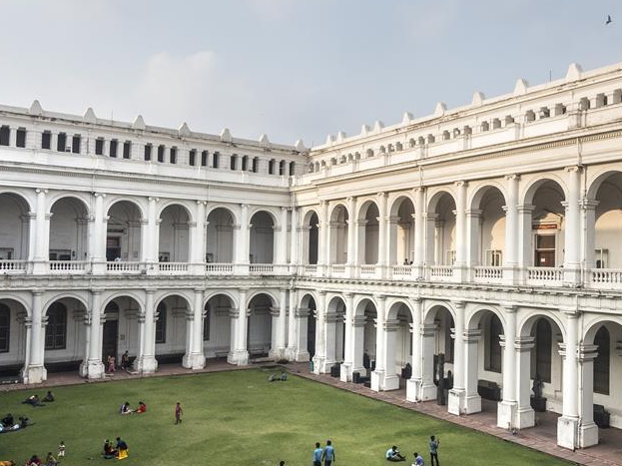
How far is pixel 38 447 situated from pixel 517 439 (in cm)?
1983

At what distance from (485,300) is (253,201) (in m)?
21.6

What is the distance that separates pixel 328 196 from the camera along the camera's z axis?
4330 cm

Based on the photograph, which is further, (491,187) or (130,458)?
(491,187)

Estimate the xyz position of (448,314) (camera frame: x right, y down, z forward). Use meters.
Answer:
(8.64, 5.13, 38.73)

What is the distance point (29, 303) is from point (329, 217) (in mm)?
19342

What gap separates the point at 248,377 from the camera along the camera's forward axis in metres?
40.8

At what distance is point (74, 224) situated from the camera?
143 ft

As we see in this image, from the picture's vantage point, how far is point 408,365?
40.2 meters

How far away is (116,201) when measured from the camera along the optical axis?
42.0 metres

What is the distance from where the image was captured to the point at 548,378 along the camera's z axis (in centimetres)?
3222

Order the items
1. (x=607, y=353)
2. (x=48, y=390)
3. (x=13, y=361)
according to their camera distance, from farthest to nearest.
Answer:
1. (x=13, y=361)
2. (x=48, y=390)
3. (x=607, y=353)

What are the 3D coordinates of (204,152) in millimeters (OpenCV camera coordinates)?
(-7893, -6020, 47683)

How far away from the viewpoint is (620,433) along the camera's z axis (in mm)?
27783

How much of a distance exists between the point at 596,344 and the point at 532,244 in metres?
6.05

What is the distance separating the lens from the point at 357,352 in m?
40.1

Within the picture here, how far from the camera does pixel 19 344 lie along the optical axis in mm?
41655

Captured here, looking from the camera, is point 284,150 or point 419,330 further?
point 284,150

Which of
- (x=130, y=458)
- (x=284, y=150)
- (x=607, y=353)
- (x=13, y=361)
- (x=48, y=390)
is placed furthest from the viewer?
(x=284, y=150)

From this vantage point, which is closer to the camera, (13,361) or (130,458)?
(130,458)

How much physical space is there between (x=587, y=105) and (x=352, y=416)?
1939cm

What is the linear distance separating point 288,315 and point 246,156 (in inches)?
504

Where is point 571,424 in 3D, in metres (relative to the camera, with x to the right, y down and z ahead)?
(10.93, 8.05, 25.46)
